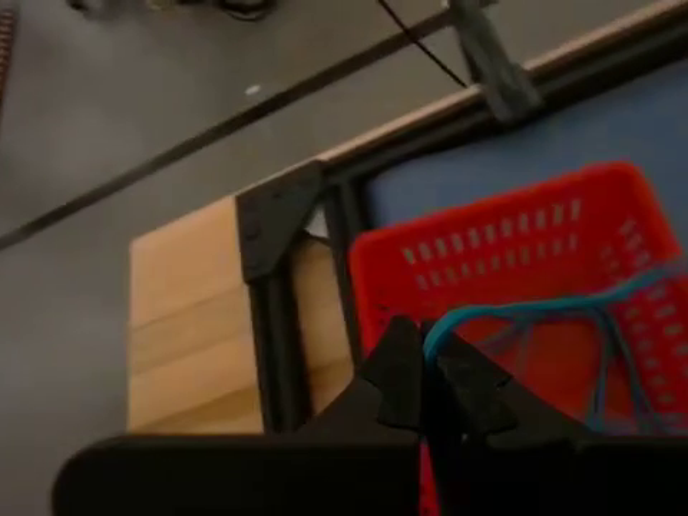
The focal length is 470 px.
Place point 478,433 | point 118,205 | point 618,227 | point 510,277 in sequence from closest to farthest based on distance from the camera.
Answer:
1. point 478,433
2. point 618,227
3. point 510,277
4. point 118,205

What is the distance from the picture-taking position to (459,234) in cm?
19.3

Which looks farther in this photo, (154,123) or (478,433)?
(154,123)

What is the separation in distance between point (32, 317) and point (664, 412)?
222.6cm

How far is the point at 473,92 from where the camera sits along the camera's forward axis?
25.3 centimetres

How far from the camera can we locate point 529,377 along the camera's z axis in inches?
8.12

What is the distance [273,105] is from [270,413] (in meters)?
1.590

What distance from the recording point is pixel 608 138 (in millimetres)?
228

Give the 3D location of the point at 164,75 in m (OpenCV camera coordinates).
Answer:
(-0.770, -0.788, 2.067)

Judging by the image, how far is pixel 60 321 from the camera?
1.845m

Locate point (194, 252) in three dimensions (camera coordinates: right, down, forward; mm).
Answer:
(-104, -3, 334)

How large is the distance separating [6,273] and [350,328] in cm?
237.2

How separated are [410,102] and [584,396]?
1.348 meters

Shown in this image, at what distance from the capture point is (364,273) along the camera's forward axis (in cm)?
19.2

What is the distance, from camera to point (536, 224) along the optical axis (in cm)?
18.9

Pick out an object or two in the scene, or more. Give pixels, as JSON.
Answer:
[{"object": "teal rubber band", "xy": [543, 307]}]

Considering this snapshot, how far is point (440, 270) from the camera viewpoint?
21.3cm

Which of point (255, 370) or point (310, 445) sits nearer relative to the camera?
point (310, 445)
